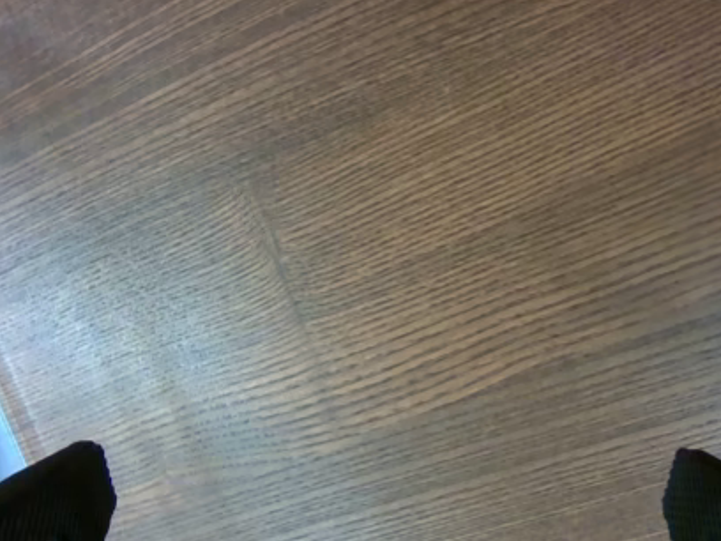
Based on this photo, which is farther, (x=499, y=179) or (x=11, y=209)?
(x=11, y=209)

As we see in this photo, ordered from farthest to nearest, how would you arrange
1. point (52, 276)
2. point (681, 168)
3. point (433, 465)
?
1. point (52, 276)
2. point (433, 465)
3. point (681, 168)

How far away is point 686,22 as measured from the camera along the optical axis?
17.3 centimetres

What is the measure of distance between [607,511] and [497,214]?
0.352 feet

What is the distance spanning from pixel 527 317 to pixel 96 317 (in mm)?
163

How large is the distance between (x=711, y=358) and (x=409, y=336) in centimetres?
9.9

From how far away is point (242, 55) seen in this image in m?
0.21

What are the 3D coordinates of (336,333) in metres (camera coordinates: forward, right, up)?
(0.206, -0.008, -0.022)

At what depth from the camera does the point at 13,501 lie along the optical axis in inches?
2.92

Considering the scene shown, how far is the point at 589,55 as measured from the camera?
0.591 ft

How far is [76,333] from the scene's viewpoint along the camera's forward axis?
0.755ft

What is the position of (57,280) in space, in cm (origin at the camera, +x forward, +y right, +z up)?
(23.0, -11.9, -0.4)

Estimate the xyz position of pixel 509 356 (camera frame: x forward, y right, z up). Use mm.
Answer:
(193, 51, -29)

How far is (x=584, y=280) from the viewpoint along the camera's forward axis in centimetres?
18.6

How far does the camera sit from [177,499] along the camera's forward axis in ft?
0.74

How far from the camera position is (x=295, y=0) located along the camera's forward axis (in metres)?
0.20

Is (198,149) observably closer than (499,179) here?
No

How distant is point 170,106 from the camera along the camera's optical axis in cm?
21.4

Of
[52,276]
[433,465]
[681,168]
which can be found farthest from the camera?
[52,276]

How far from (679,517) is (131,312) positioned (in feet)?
0.64

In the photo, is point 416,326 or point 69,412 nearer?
point 416,326

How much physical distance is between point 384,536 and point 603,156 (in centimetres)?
15.3

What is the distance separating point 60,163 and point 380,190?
12.7 cm
